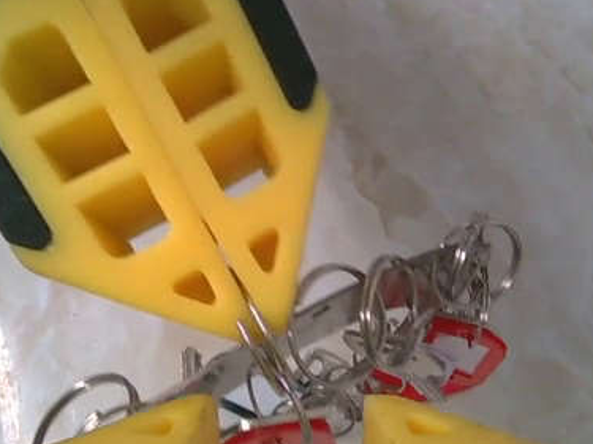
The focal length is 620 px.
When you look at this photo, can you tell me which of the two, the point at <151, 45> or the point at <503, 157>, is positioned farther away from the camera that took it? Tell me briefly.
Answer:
Looks like the point at <503, 157>.
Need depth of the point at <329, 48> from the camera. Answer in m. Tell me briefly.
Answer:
0.335 m, roughly.
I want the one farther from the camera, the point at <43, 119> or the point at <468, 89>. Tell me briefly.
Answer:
It would be the point at <468, 89>.
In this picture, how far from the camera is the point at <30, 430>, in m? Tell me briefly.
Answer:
That's 0.255 m.
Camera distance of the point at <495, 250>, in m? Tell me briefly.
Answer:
Around 0.280 m.
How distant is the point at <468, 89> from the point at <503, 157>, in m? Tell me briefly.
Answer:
Close to 0.043 m.
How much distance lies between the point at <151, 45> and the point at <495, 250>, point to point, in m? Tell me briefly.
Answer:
The distance is about 0.219 m.
